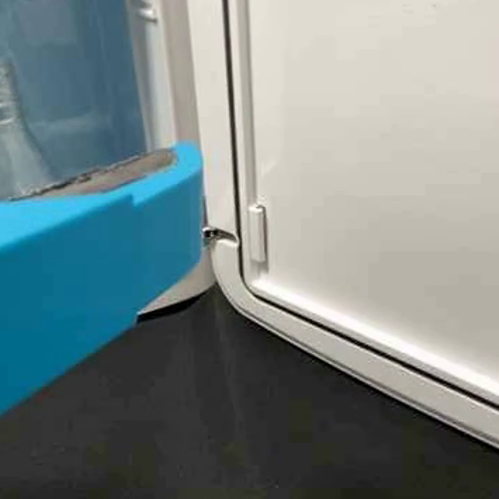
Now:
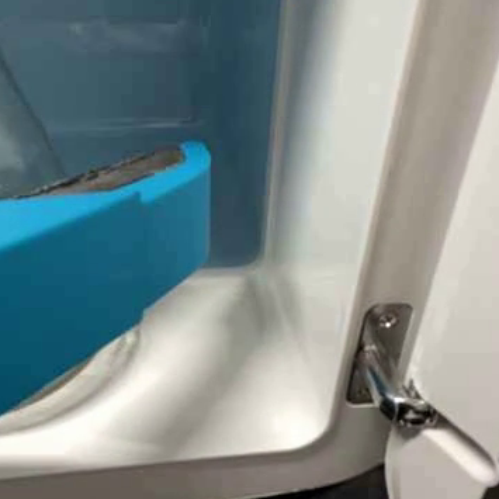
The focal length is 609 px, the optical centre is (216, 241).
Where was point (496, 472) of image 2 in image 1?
[238, 240]
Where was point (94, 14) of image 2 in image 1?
[45, 111]
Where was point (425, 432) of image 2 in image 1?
[218, 241]
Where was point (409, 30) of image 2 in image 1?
[170, 95]
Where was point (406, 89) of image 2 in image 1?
[175, 114]
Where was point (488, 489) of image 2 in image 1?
[237, 248]
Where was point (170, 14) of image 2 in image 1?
[88, 104]
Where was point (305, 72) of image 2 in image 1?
[152, 117]
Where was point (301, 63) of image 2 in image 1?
[150, 114]
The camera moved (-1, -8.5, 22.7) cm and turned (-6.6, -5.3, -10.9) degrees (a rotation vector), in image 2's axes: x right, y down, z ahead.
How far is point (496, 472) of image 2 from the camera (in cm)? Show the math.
Same point in image 1: (238, 240)
Lens distortion: small
Corrected for the turn = (238, 240) rotated by (6.6, 5.3, 10.9) degrees = (301, 179)
Shift in y = 179 - 472 = -293 px
Pixels from centre = 179 - 241 = -62 px
Depth = (focal length * move down - pixels from centre * move ahead) / shift = (609 * (-8.5) - (-62) * 22.7) / (-293) = (-5176.5 - (-1407.4)) / (-293) = -3769.1 / (-293) = 12.9 cm
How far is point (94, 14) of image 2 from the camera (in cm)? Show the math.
Same point in image 1: (45, 111)
Lens distortion: small
Corrected for the turn = (45, 111) rotated by (6.6, 5.3, 10.9) degrees = (134, 14)
Shift in x = 134 - 94 = 40 px
Pixels from centre = 134 - 216 = -82 px
Depth = (focal length * move right - pixels from centre * move ahead) / shift = (609 * (-1) - (-82) * 22.7) / 40 = (-609 - (-1861.4)) / 40 = 1252.4 / 40 = 31.3 cm
